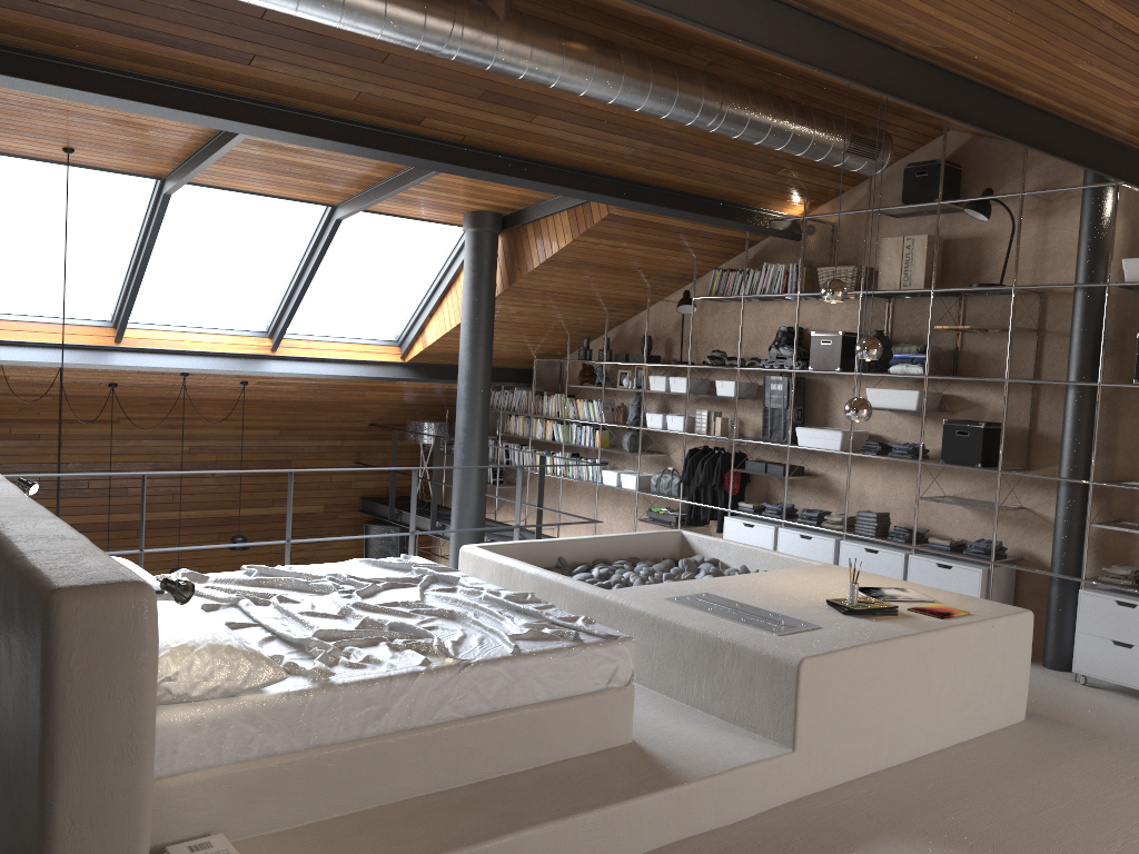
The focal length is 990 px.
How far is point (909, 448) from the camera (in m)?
6.882
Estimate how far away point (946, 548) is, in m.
6.642
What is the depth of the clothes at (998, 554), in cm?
645.6
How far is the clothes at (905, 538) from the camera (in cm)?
692.6
